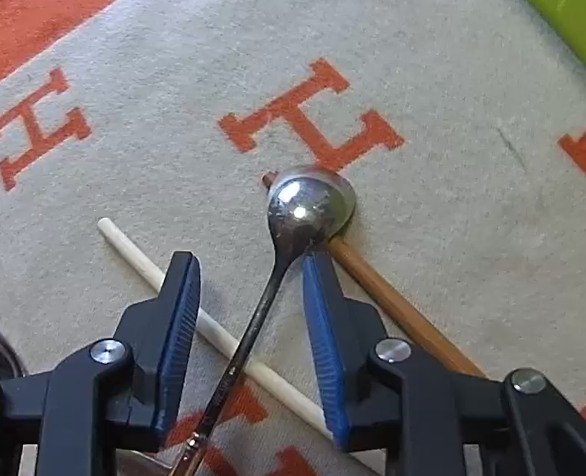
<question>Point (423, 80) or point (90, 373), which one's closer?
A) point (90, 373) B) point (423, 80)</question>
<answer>A</answer>
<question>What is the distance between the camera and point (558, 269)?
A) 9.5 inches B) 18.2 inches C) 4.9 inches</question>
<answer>C</answer>
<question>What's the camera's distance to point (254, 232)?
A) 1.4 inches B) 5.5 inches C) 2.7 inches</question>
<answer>B</answer>
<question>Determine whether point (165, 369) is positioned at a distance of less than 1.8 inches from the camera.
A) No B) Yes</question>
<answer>A</answer>
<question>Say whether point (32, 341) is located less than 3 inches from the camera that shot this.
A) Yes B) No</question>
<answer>B</answer>
